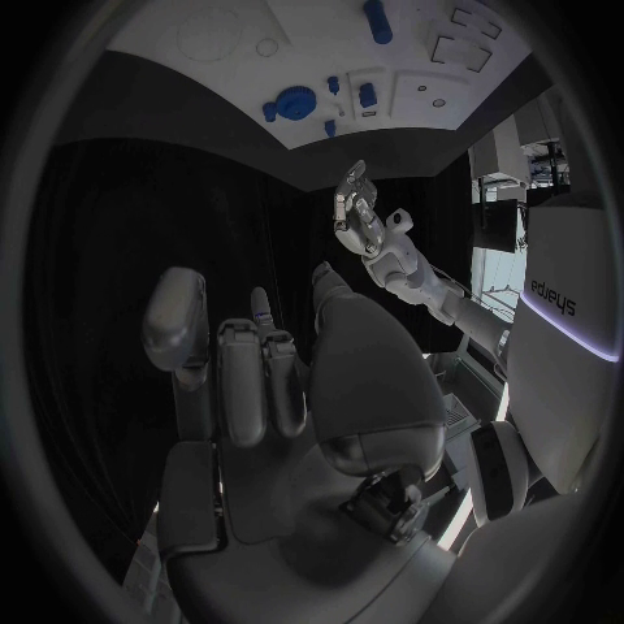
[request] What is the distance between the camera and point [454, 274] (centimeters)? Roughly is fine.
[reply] 117 cm
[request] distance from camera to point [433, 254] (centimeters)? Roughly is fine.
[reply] 123 cm
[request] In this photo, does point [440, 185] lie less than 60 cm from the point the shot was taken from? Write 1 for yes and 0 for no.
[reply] 0
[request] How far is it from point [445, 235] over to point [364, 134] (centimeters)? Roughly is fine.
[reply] 133 cm
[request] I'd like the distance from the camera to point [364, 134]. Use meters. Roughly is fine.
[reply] 0.31 m
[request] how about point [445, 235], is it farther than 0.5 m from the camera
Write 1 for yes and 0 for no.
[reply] 1
